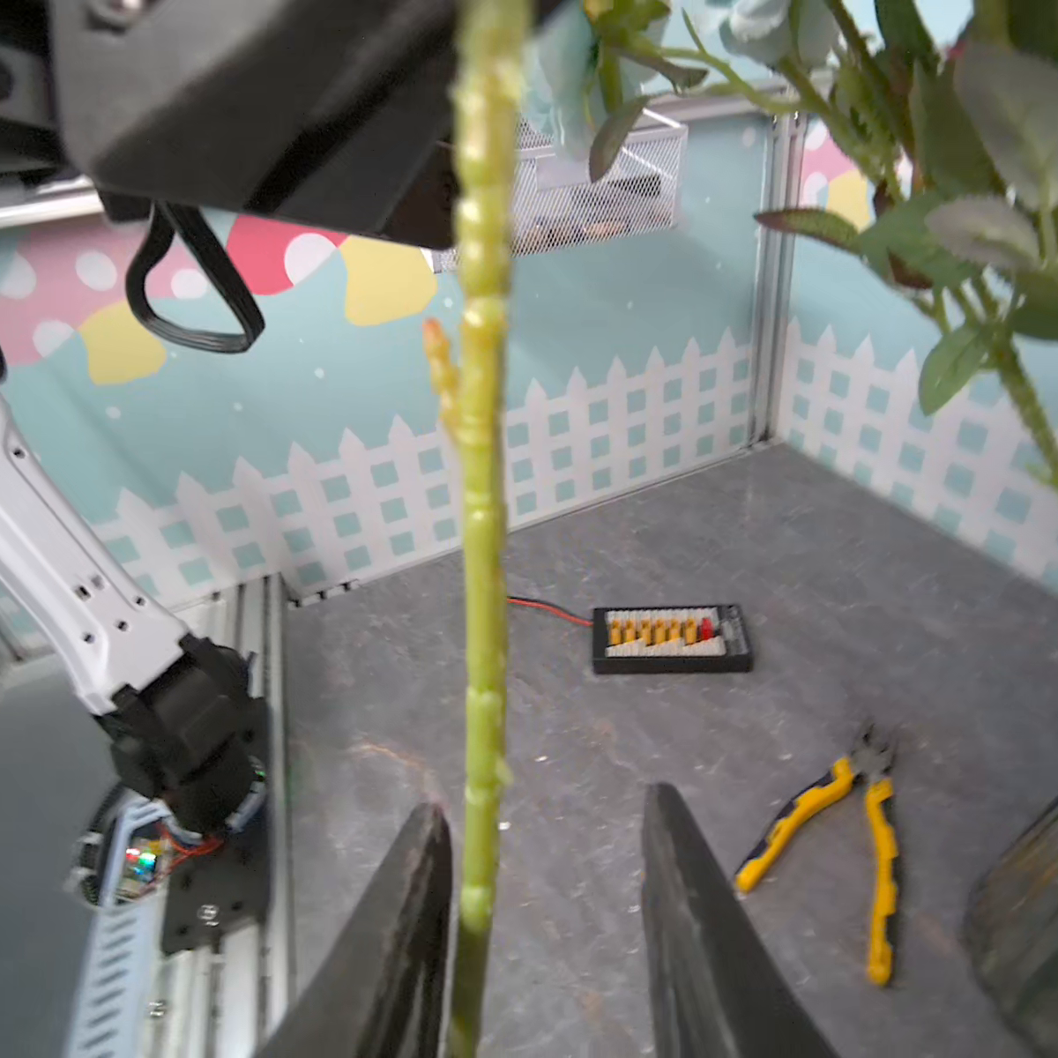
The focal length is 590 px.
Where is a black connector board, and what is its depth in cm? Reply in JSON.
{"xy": [646, 637], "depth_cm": 56.4}
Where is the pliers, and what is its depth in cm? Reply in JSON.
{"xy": [869, 758], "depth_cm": 43.7}
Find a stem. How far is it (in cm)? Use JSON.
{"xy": [493, 248], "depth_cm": 6.2}
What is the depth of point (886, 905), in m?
0.358
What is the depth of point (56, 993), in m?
0.387
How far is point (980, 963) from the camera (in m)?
0.319
